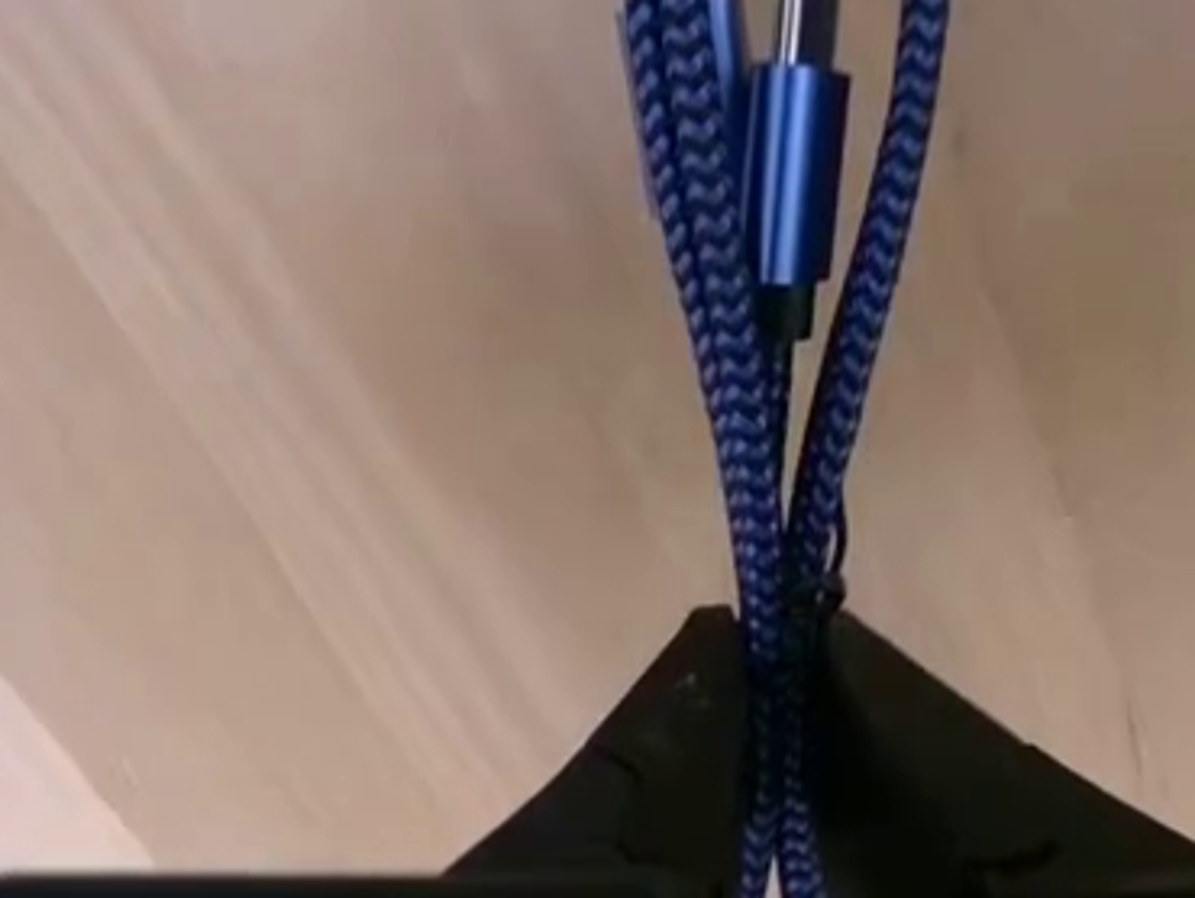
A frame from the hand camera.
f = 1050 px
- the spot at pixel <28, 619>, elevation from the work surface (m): 0.00
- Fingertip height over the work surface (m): 0.02
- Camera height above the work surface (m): 0.11
